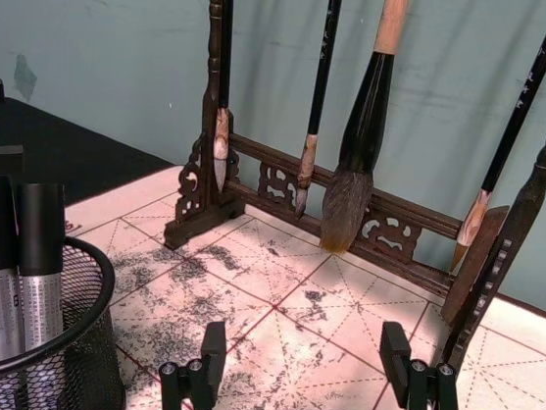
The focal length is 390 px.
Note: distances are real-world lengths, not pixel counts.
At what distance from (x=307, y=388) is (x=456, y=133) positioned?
0.825ft

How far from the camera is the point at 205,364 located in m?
0.138

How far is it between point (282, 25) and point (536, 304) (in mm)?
367

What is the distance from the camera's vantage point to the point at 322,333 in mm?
296

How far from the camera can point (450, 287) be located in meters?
0.266

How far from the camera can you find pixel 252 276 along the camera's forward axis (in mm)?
348

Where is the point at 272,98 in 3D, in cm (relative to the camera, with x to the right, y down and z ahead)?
(-0.1, -11.8, 43.1)

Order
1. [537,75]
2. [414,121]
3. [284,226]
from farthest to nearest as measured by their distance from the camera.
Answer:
[284,226] > [414,121] > [537,75]

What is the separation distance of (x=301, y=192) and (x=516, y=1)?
0.220 metres

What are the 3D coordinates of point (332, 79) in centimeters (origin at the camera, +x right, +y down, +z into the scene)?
(6.0, -12.5, 38.5)

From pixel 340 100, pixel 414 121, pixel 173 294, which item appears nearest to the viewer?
pixel 173 294

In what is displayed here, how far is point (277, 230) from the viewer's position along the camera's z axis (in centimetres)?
42.0

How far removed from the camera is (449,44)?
0.322m

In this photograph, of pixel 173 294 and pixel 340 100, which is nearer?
pixel 173 294

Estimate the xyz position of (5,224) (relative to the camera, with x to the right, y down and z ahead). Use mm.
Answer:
(-115, 8, 169)

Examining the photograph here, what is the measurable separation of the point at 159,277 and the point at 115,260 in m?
0.047

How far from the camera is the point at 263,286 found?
1.107 feet

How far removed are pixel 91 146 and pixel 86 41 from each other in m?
0.152

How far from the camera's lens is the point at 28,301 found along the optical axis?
0.575 feet

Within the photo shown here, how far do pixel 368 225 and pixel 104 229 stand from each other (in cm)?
25.8

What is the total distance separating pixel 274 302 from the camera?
322 millimetres

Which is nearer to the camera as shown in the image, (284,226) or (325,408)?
(325,408)

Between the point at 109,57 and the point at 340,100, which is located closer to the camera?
the point at 340,100
